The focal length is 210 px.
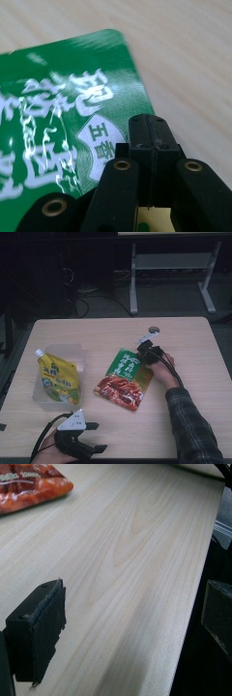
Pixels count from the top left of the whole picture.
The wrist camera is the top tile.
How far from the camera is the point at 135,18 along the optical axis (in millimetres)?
155

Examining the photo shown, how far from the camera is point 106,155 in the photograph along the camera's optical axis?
107 mm

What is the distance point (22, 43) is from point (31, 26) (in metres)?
0.016

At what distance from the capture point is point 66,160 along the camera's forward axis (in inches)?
4.25

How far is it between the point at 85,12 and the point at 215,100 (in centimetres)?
11.1

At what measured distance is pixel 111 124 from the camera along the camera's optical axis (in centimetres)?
11.5

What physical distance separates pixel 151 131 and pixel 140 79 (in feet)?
0.188

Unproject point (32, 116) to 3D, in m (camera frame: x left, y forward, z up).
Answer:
(0.046, 0.117, 0.000)

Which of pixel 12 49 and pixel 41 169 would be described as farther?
pixel 12 49

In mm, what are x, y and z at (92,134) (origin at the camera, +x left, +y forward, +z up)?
(13, 114, -10)

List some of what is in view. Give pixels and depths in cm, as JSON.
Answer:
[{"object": "packet", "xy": [17, 135], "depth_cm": 11.2}]

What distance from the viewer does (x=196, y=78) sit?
0.135 metres

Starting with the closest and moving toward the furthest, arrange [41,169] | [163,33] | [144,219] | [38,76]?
[144,219] < [41,169] < [38,76] < [163,33]

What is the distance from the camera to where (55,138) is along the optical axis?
112 mm

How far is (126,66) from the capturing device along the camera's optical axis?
0.442 ft

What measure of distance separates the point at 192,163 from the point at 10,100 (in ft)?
0.334

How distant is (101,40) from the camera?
0.468 ft

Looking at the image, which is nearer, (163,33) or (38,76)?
(38,76)
